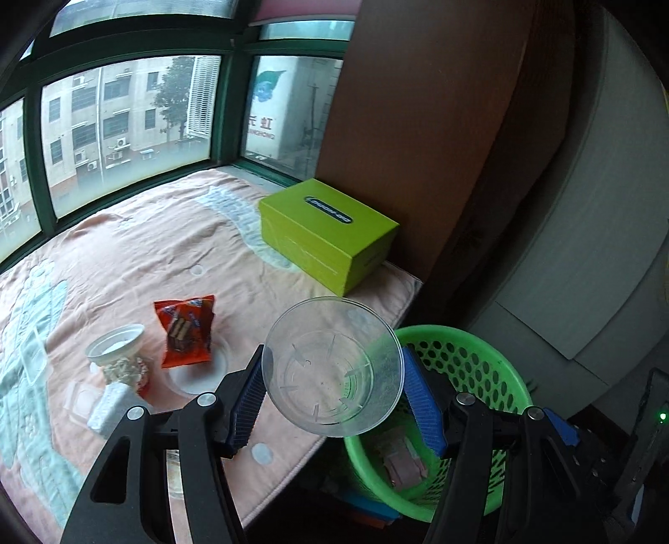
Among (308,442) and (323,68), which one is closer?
(308,442)

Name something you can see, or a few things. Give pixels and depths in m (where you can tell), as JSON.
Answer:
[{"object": "white block", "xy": [109, 408]}, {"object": "green mesh basket", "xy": [468, 356]}, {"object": "red snack wrapper", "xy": [186, 330], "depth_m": 0.260}, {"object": "lime green box", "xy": [330, 234], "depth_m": 0.376}, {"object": "clear lid", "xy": [196, 372]}, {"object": "white cup", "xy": [114, 347]}]

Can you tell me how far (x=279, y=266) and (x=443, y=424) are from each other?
15.73 inches

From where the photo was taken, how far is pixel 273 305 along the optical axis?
37.1cm

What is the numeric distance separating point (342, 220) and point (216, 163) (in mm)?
616

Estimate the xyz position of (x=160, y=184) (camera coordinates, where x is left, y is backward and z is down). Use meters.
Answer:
(0.511, -0.592, -0.295)

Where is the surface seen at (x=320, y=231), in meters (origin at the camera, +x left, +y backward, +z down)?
(0.021, -0.378, -0.080)

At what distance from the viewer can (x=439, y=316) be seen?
887 millimetres

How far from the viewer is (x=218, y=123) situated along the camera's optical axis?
65.7 cm

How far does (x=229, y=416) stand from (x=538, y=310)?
2.552 feet

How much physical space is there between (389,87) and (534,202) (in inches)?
19.52

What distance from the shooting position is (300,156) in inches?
40.37

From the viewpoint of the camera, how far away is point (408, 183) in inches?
16.16

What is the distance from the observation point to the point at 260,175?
0.731 m

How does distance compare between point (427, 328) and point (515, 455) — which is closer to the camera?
point (515, 455)

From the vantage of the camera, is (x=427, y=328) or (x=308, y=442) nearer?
(x=308, y=442)

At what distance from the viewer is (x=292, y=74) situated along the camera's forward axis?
72.9 cm

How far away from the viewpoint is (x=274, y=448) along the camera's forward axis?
0.741 feet
